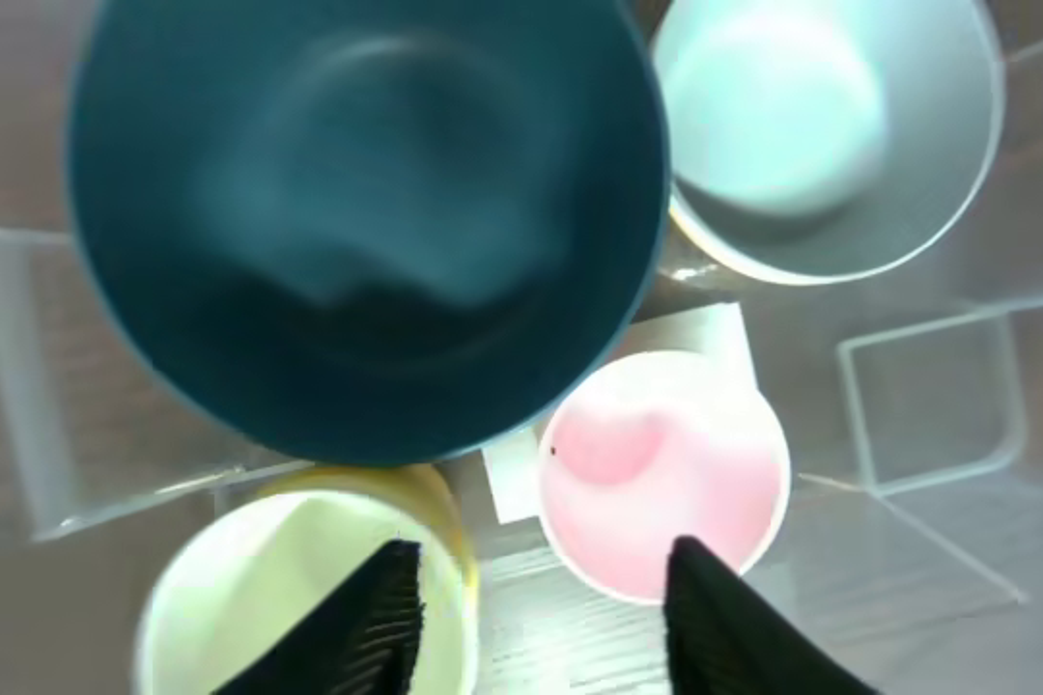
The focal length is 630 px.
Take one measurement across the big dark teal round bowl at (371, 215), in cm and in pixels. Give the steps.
True span ≈ 16.0 cm
Edge pixels: (76, 232), (659, 232)
Span in the image = 659 − 76 = 583 px
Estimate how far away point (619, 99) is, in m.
0.183
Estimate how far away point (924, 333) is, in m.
0.277
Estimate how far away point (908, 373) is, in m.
0.277
